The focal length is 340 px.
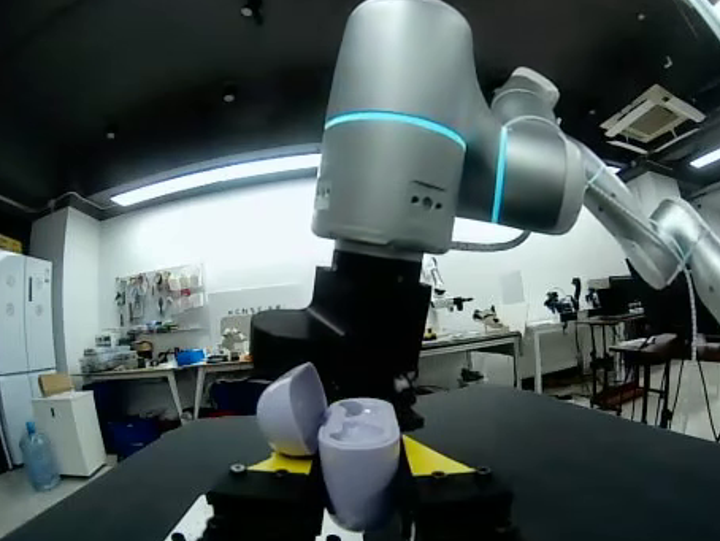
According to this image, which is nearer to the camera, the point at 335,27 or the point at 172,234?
the point at 335,27

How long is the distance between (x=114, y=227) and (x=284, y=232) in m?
2.17

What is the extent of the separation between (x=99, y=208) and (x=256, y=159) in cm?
215.1

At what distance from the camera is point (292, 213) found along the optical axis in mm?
3259

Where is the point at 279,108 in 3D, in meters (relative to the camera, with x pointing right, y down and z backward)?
(-0.781, -1.615, -2.969)

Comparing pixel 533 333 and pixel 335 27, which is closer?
pixel 335 27

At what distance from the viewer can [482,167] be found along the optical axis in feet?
0.73

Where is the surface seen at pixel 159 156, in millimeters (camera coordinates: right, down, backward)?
(-2009, -1220, -2814)

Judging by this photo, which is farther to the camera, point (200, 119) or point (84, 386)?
point (200, 119)

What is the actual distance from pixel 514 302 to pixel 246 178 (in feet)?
9.49

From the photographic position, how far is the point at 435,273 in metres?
2.78

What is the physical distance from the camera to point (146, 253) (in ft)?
10.21

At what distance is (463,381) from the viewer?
2897mm

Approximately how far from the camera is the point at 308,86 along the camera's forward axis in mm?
2818

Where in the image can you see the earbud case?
[359,446]

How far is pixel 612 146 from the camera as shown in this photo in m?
3.10

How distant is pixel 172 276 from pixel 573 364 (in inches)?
171.99

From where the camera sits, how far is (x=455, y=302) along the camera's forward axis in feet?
8.52
